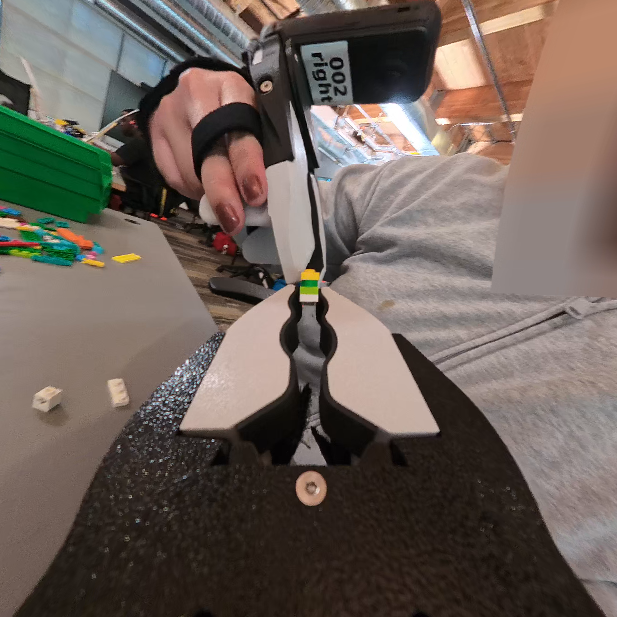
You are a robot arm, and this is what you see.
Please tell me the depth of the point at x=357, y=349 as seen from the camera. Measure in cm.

8.8 centimeters.

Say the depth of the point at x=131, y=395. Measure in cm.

18.6 centimeters.

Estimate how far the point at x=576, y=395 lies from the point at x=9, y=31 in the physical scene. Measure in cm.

739.5 centimeters.

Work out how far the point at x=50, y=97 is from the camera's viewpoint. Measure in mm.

4366 millimeters.

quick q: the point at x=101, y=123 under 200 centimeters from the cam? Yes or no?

No.

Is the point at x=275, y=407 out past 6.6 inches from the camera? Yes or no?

No.

